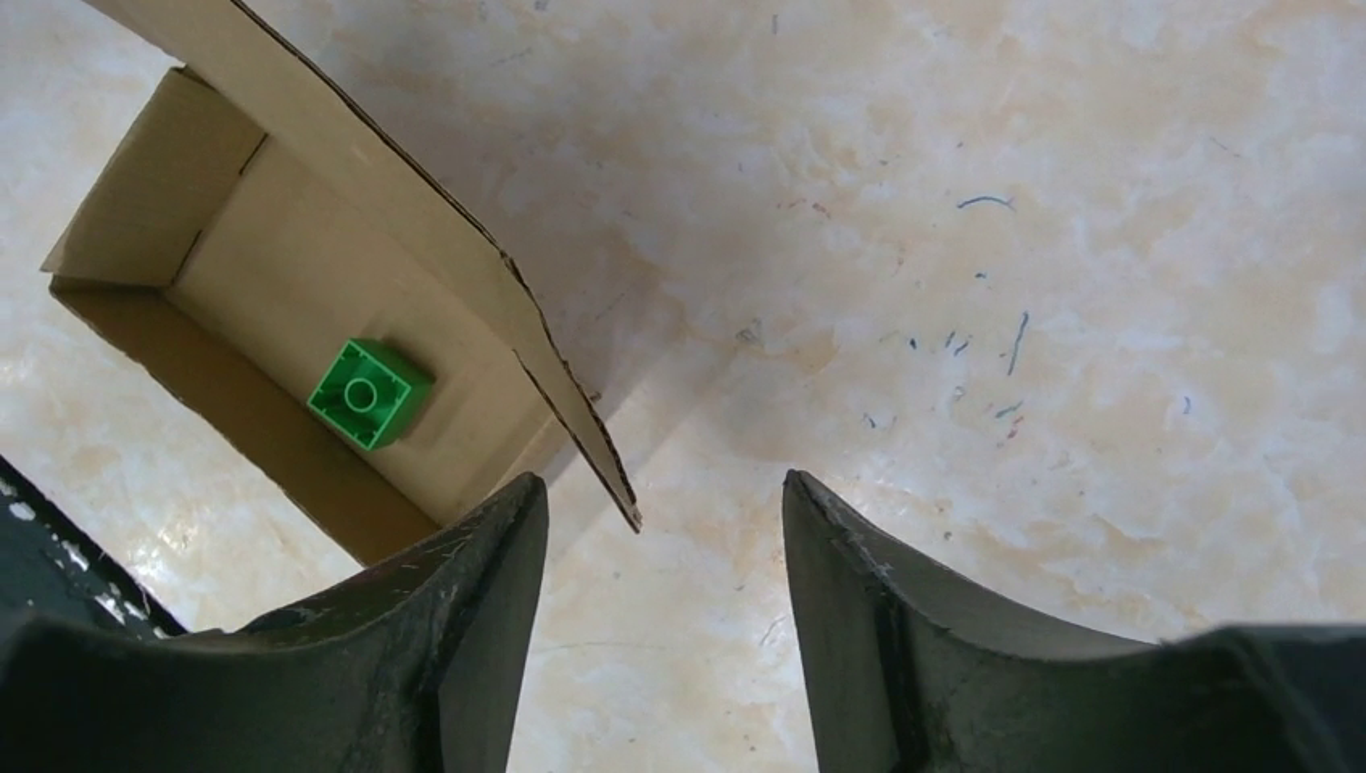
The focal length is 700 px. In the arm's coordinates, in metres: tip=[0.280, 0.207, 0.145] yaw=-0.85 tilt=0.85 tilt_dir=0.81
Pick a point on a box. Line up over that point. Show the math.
Box: at (268, 240)
Going straight down, the gripper lands at: (701, 435)
Error right in the image ≈ -0.183 m
Error up in the image ≈ 0.078 m
Image right, in the arm's axes = (cos(yaw), sin(yaw)) = (cos(-0.85), sin(-0.85)) = (0.660, -0.751)
Image up, in the arm's axes = (-sin(yaw), cos(yaw)) = (0.751, 0.660)
Move = error right × image right + error up × image up = -0.183 × (0.660, -0.751) + 0.078 × (0.751, 0.660) = (-0.062, 0.189) m
Goal = tip + move = (0.280, 0.207) + (-0.062, 0.189) = (0.218, 0.396) m
Length of the move = √((-0.062)² + 0.189²) = 0.199 m
Lined up to begin with (within 0.02 m)? 0.199 ≥ 0.02, so no
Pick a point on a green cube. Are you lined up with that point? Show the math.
Green cube: at (372, 390)
Going straight down, the gripper lands at: (701, 435)
Error right in the image ≈ -0.131 m
Error up in the image ≈ 0.016 m
Image right, in the arm's axes = (cos(yaw), sin(yaw)) = (cos(-0.85), sin(-0.85)) = (0.660, -0.751)
Image up, in the arm's axes = (-sin(yaw), cos(yaw)) = (0.751, 0.660)
Move = error right × image right + error up × image up = -0.131 × (0.660, -0.751) + 0.016 × (0.751, 0.660) = (-0.074, 0.109) m
Goal = tip + move = (0.280, 0.207) + (-0.074, 0.109) = (0.206, 0.316) m
Length of the move = √((-0.074)² + 0.109²) = 0.132 m
Lined up (within 0.02 m)? 0.132 ≥ 0.02, so no
